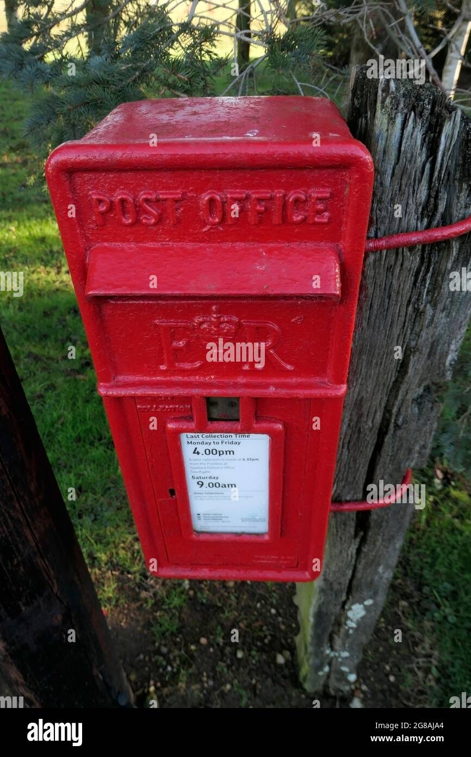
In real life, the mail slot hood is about 8.5 inches long.
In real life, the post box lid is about 9.3 inches long.
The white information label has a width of 3.8 inches.
